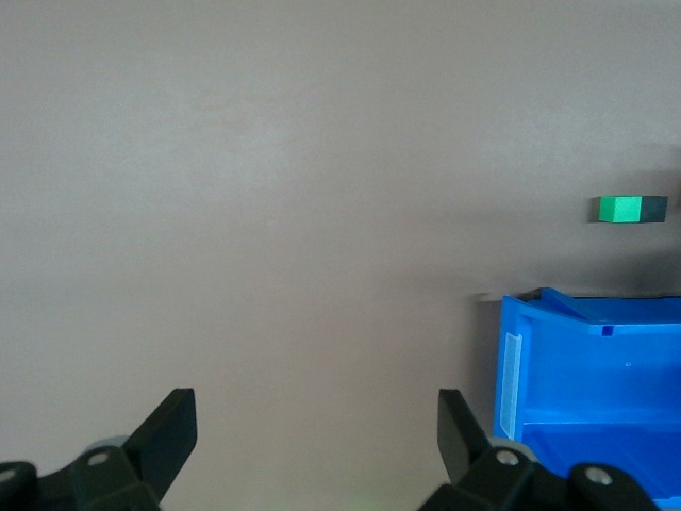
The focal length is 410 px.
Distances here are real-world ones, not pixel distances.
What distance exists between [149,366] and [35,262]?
23.2cm

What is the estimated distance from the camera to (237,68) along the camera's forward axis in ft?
1.839

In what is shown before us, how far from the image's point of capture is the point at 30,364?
2.128 ft

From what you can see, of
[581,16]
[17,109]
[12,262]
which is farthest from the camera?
[12,262]

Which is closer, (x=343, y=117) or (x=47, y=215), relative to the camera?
(x=343, y=117)

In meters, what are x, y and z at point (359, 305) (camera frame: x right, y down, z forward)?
(0.023, 0.067, 0.617)

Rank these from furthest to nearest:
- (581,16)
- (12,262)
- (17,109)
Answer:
1. (12,262)
2. (17,109)
3. (581,16)

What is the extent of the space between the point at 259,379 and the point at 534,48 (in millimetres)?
616

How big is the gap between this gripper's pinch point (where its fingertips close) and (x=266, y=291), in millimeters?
465

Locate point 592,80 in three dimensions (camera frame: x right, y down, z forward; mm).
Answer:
(336, -242, 551)

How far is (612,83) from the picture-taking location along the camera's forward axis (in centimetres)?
55.1

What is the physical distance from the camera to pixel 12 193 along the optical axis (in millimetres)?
600

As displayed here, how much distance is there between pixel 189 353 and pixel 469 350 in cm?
43.1

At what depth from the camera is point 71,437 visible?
670 mm

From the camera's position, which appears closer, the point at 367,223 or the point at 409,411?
the point at 367,223

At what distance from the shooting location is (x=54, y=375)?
651 mm

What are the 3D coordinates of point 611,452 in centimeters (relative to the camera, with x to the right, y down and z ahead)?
(38.2, 27.5, 58.2)

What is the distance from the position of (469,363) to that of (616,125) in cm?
39.5

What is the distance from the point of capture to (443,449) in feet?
0.471

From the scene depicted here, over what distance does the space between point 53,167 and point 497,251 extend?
25.79 inches

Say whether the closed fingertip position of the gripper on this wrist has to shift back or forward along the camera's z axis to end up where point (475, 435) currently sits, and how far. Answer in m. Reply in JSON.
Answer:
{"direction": "back", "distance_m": 0.048}

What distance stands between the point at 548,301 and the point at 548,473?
20.87 inches

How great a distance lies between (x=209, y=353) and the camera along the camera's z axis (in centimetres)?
63.8

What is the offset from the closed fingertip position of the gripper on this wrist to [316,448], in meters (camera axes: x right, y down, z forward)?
(-0.033, 0.242, 0.498)

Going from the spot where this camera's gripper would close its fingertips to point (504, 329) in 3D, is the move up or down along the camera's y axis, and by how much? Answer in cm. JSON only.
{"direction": "down", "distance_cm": 3.5}

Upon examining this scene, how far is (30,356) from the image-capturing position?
646mm
